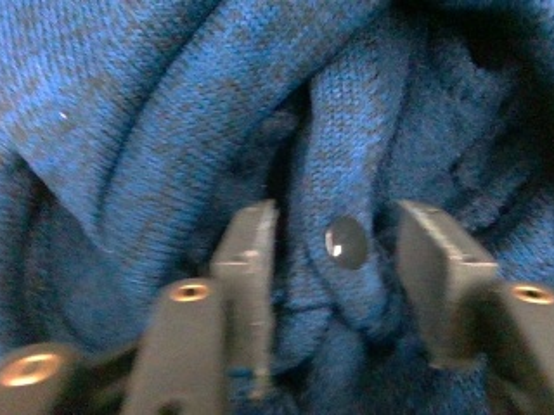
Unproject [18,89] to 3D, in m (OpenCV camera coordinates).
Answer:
(-0.060, -0.028, 0.091)

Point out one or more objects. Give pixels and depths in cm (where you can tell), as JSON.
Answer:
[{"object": "knit", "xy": [153, 130], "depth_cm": 9.5}, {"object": "small dark button", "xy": [345, 239]}]

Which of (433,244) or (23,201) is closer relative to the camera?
(433,244)

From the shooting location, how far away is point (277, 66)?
92 millimetres

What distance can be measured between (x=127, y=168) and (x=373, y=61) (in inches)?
2.76

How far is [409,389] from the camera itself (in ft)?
0.31

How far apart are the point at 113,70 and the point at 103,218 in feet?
0.12

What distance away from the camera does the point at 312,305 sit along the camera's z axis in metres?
0.09

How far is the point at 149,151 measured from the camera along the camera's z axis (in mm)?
96

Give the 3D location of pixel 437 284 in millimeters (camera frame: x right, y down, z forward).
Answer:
(32, 15, 72)

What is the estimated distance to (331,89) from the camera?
3.84 inches

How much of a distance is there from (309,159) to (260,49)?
2.9cm

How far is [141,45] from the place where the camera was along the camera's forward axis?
0.09 metres

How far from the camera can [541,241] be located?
0.09m

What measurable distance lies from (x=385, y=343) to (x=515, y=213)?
4.9cm

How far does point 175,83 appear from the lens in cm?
9.3
